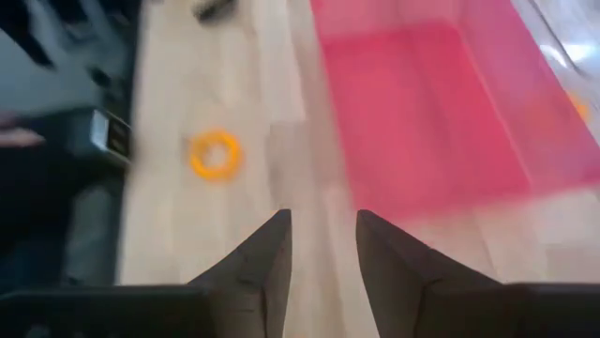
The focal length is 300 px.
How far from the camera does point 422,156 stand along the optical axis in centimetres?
30.1

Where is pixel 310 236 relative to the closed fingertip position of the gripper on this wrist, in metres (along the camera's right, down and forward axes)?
(0.002, 0.041, 0.171)

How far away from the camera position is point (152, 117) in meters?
0.342

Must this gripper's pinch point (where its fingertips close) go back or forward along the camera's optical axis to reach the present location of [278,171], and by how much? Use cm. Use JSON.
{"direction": "forward", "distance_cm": 19.7}

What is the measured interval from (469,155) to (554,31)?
19.5 centimetres

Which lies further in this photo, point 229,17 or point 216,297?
point 229,17

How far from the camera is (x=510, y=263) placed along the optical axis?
259 mm

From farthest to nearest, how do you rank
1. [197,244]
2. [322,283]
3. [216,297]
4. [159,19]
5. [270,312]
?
[159,19] > [197,244] > [322,283] > [270,312] > [216,297]

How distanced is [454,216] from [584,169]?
0.443 ft

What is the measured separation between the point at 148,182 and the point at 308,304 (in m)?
0.200

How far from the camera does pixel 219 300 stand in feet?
0.114

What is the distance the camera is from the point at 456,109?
0.317m

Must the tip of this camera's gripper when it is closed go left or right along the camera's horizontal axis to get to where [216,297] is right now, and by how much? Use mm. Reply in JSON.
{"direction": "left", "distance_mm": 20}

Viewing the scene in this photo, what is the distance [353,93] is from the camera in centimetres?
33.3

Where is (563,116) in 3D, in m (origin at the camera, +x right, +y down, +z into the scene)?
(0.270, -0.055, 0.304)

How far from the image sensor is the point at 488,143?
300mm

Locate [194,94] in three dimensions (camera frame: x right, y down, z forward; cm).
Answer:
(-11.9, -8.9, 35.0)

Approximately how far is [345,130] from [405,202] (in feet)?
0.310

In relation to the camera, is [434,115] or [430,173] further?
[434,115]

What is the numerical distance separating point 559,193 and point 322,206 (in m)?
0.219

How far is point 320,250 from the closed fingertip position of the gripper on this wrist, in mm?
174

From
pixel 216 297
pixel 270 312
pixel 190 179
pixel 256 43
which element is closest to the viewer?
pixel 216 297

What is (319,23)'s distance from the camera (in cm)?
35.9

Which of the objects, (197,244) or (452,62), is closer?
(197,244)

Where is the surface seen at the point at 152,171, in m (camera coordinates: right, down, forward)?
(-0.152, 0.000, 0.317)

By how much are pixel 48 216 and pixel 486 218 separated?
1.397 ft

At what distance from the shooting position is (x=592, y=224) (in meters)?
0.266
